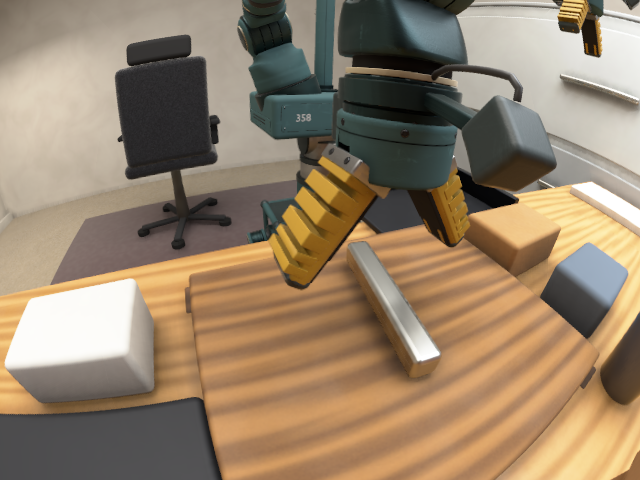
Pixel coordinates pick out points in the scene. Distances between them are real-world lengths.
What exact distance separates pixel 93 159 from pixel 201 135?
1920 mm

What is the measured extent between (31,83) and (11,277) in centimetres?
196.4

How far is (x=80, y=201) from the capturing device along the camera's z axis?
2.352 m

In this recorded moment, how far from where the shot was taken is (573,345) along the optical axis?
176 mm

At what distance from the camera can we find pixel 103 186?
8.176ft

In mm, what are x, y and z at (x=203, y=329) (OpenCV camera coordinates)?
(-88, 68, 201)

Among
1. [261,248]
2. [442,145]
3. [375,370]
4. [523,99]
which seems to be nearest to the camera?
[442,145]

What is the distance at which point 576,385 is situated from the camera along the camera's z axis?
14.3 centimetres

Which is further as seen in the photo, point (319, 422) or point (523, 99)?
point (523, 99)

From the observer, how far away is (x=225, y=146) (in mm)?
2886

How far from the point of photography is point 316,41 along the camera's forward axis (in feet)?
2.178

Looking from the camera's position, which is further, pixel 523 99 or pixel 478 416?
pixel 523 99

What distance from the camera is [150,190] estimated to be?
2522 millimetres

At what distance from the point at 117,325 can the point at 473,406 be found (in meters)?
0.241

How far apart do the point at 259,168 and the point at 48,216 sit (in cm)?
241.5

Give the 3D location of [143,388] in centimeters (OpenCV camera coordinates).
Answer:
(-12.7, 10.7, 16.3)

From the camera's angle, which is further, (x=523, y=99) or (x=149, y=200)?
(x=149, y=200)

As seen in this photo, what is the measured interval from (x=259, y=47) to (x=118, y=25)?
2675mm

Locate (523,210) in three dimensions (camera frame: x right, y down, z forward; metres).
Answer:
(0.283, -0.041, 0.335)

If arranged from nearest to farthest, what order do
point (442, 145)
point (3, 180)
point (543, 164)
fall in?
point (543, 164)
point (442, 145)
point (3, 180)

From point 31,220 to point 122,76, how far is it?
2.335m

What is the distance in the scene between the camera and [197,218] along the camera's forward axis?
6.240ft

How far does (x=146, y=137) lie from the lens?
52.13 inches
